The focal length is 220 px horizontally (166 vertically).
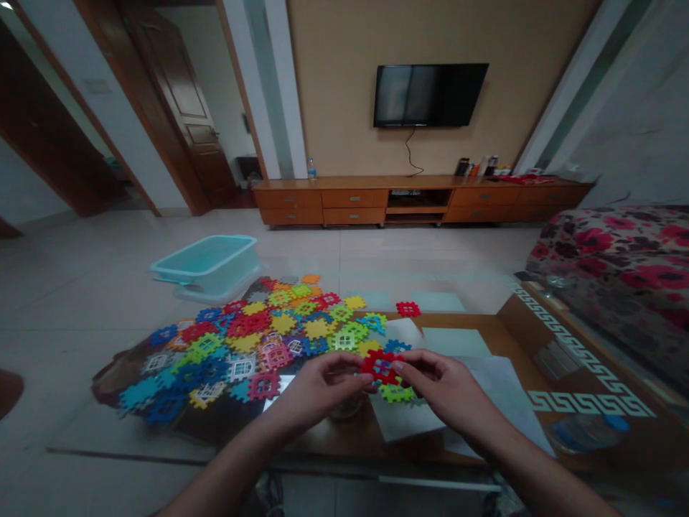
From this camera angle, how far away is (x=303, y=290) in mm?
622

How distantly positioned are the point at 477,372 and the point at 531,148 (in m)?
2.29

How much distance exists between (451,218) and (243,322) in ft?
6.18

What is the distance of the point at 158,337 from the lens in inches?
19.76

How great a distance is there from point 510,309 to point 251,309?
94.6 centimetres

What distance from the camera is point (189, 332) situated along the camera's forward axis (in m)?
0.50

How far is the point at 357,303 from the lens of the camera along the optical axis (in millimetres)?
577

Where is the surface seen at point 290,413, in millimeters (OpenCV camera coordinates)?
(-60, 226, 247)

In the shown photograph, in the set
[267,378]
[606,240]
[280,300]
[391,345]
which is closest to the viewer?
[267,378]

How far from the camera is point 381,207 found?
1.75 metres

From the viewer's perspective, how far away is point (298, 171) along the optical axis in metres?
1.92

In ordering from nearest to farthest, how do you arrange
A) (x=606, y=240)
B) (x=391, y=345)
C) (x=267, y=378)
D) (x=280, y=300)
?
1. (x=267, y=378)
2. (x=391, y=345)
3. (x=280, y=300)
4. (x=606, y=240)

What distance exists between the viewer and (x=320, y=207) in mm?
1820

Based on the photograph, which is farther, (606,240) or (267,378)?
(606,240)

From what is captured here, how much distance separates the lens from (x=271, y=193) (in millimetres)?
1801

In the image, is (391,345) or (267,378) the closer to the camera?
(267,378)

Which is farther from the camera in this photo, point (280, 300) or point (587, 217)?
point (587, 217)

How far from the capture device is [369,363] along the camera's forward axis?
305mm

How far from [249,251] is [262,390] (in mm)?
449

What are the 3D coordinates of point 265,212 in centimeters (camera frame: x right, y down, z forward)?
(-69.6, -53.4, 193.6)

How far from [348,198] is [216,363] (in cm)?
157.2

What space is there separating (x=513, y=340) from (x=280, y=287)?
2.947ft

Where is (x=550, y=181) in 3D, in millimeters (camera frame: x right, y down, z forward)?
(1643, -808, 1779)
